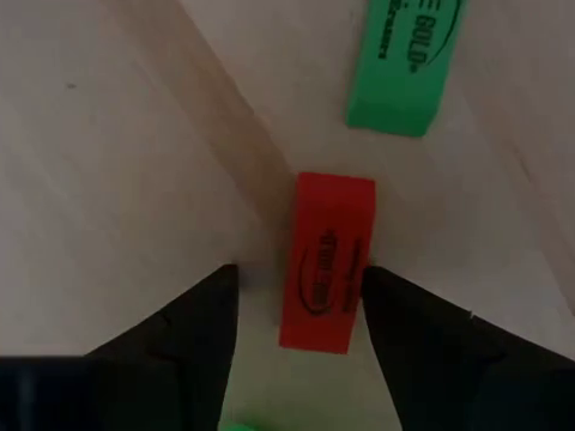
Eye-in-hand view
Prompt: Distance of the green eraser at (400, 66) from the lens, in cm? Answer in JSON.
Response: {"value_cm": 8.8}

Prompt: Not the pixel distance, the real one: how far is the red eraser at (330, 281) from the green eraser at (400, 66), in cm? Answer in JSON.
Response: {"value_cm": 5.4}

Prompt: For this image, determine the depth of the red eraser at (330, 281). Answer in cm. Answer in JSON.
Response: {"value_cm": 10.0}

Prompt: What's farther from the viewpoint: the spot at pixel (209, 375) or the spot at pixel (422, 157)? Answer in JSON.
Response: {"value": "spot at pixel (422, 157)"}

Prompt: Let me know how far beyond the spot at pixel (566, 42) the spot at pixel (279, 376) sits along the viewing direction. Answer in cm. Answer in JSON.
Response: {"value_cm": 2.5}

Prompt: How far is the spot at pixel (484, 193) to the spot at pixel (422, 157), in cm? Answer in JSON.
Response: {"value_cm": 2.0}

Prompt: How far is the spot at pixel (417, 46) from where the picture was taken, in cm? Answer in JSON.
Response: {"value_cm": 8.7}

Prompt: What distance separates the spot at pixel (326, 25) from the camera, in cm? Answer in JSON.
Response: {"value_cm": 9.0}

